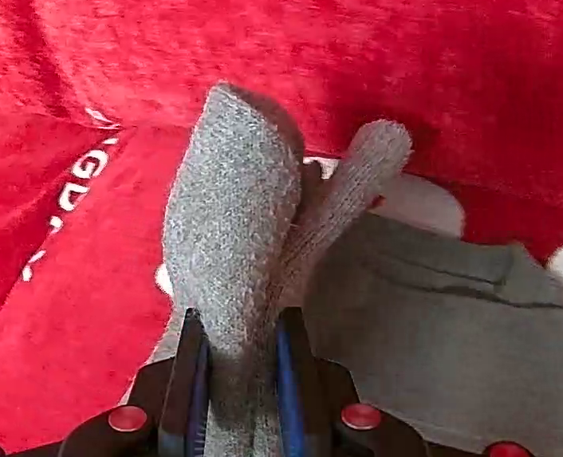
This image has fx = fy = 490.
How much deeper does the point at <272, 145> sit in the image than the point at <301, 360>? around 0.026 m
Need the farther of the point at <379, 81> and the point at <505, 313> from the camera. the point at <505, 313>
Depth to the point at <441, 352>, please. around 0.235 m
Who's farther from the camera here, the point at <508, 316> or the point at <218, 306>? the point at <508, 316>
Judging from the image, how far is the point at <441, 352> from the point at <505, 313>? around 0.038 m
